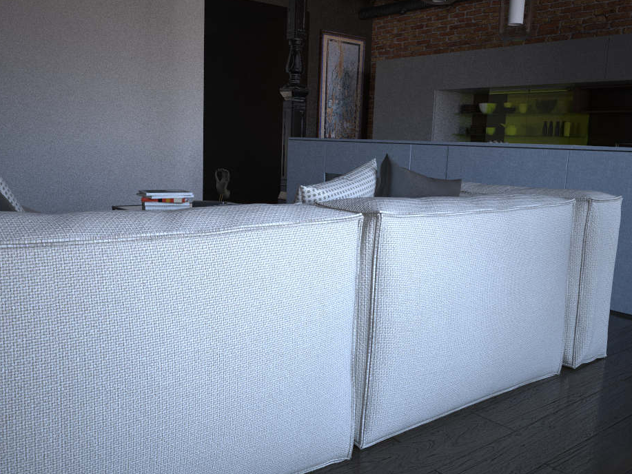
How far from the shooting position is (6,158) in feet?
18.7

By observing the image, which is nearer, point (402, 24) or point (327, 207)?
point (327, 207)

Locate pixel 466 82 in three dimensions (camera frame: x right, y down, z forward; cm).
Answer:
(158, -163, 647)

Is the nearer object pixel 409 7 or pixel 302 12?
pixel 302 12

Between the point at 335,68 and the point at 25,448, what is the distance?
749 cm

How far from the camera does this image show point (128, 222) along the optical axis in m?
1.20

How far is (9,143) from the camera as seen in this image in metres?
5.69

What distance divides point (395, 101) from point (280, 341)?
6.26 meters

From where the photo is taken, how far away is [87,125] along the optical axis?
20.1 ft

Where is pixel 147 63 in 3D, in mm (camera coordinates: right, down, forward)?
(-1781, -1843, 6443)

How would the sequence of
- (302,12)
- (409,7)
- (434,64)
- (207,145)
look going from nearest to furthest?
(302,12) < (434,64) < (409,7) < (207,145)

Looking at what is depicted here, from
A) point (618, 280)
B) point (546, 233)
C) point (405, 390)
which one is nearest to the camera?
point (405, 390)

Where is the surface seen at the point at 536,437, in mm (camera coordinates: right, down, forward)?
(635, 576, 1771)

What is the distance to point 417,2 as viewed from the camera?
7427 mm

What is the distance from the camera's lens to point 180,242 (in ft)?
3.98

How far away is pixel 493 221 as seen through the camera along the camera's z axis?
1880 mm

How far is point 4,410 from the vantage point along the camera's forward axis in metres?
1.00

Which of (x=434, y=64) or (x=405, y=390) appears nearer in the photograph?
(x=405, y=390)

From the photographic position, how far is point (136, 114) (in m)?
6.44

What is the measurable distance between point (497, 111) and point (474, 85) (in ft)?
1.39

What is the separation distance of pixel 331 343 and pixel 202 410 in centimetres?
37

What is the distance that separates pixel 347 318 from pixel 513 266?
0.68 m

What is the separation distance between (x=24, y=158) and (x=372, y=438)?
5237 mm
